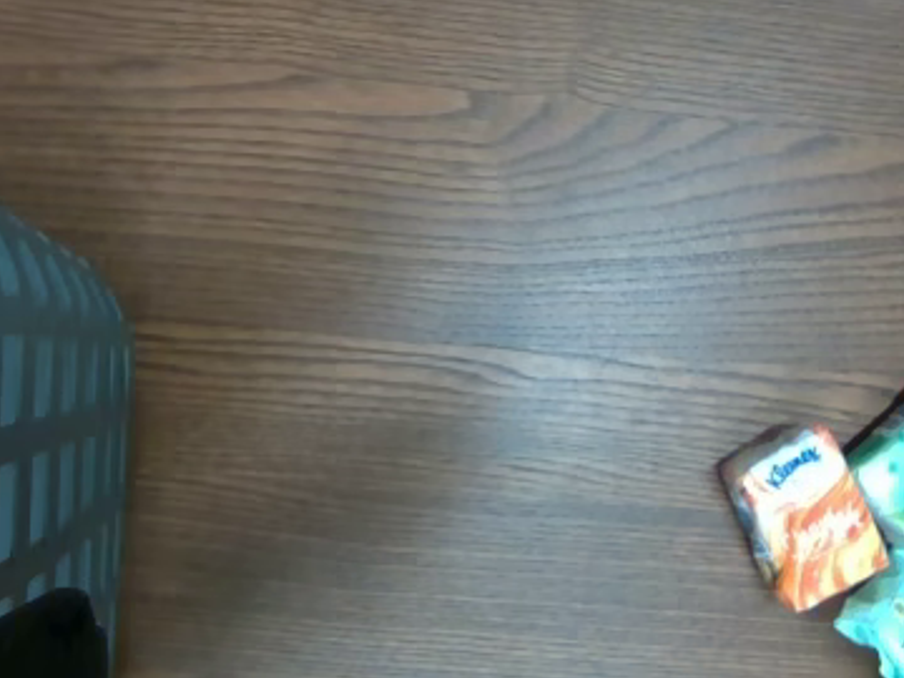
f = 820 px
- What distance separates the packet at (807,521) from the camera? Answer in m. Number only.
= 0.376
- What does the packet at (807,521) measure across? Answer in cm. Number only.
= 5.6
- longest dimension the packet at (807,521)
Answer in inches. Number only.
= 3.1
